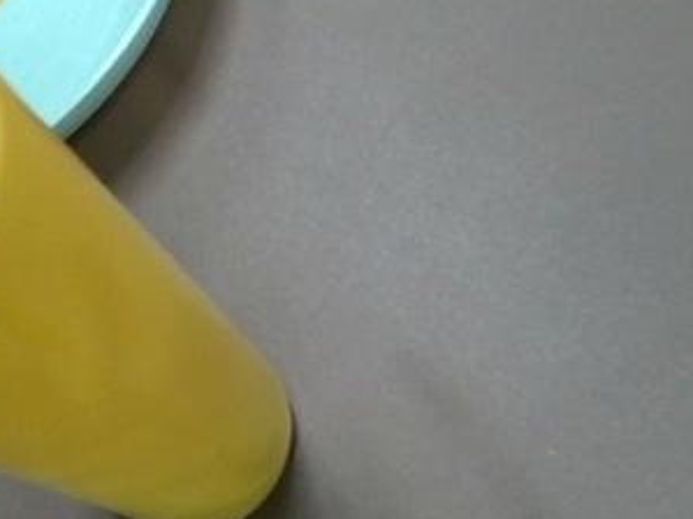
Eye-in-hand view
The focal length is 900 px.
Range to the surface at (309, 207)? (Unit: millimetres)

231

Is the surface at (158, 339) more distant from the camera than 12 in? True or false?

False.

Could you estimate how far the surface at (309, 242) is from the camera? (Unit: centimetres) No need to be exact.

23

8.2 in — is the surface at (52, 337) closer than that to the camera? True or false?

True.

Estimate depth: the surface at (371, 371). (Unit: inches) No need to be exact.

8

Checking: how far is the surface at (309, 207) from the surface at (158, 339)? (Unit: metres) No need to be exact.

0.10

